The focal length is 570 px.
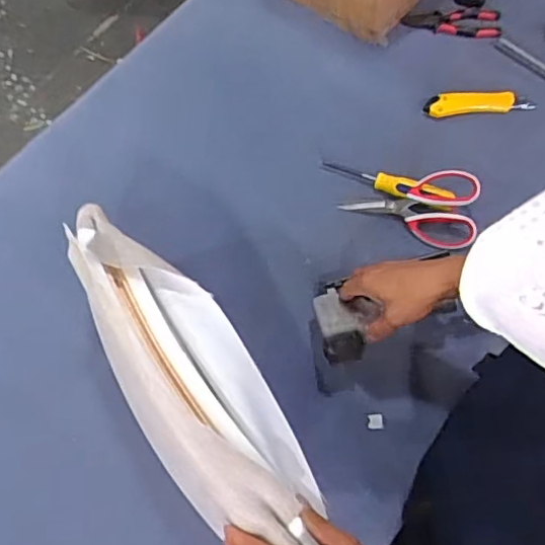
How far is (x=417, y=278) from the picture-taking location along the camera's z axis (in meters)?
0.579

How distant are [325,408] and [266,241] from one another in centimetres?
24.6

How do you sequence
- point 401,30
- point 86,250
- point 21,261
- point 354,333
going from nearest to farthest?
1. point 86,250
2. point 354,333
3. point 21,261
4. point 401,30

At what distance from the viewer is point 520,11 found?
1.009 m

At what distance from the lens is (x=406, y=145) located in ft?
2.812

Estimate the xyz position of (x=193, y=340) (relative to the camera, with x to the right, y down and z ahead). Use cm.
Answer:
(-7.8, 6.8, 57.0)

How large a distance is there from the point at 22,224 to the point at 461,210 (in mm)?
633

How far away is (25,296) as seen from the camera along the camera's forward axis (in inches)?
32.14

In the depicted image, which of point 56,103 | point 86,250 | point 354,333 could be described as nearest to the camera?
point 86,250

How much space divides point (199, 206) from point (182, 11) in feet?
1.350

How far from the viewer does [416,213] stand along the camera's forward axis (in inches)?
31.55

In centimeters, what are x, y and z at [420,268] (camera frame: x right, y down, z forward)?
(15.2, -0.4, 58.8)

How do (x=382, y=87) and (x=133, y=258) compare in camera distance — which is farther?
(x=382, y=87)

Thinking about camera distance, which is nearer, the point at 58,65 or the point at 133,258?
the point at 133,258

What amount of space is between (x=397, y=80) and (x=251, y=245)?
14.07 inches

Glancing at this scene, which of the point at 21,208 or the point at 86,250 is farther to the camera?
the point at 21,208

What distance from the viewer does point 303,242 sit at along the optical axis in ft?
2.657

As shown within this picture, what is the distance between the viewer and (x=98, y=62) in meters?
1.987

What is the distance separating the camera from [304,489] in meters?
0.535

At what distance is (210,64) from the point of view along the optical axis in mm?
949

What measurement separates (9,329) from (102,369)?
14.8 centimetres

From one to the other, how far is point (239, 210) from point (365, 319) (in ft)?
0.861

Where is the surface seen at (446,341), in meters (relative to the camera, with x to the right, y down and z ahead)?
(0.228, 0.091, 0.750)
